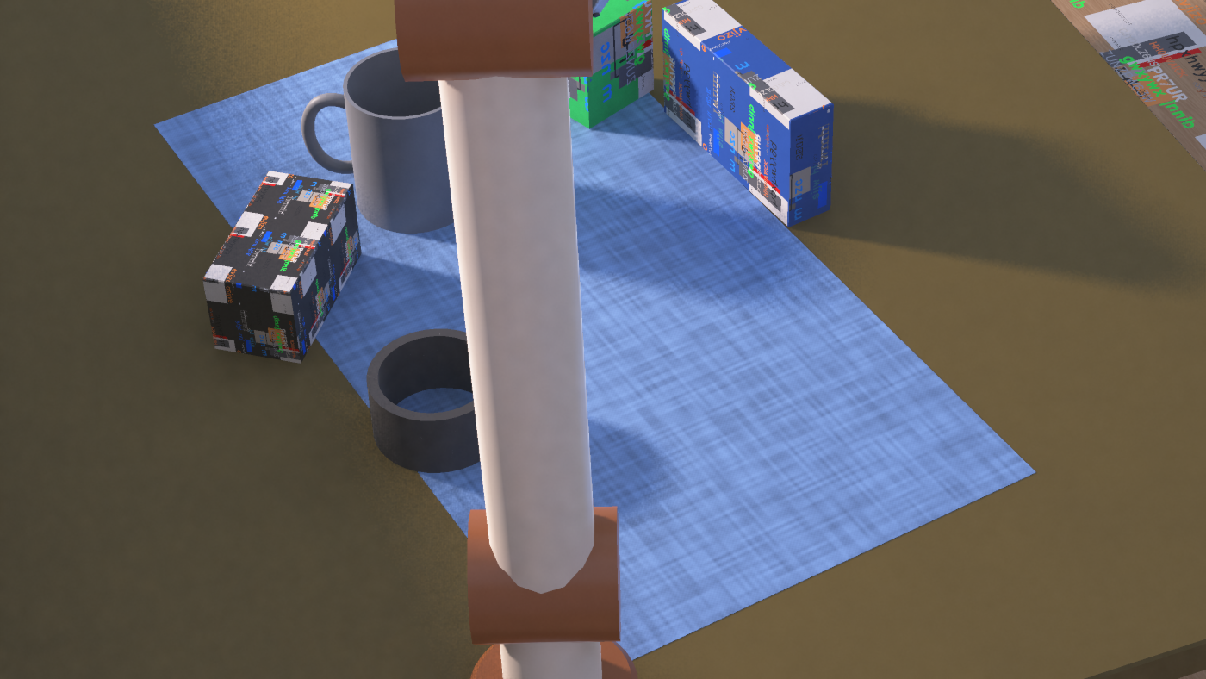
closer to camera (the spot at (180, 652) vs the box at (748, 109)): the spot at (180, 652)
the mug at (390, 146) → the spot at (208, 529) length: 1 foot
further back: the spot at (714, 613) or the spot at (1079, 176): the spot at (1079, 176)
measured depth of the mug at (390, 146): 6 feet
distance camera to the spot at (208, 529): 6 feet
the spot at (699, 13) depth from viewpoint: 6 feet
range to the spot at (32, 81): 7 feet
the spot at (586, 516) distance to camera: 5 feet
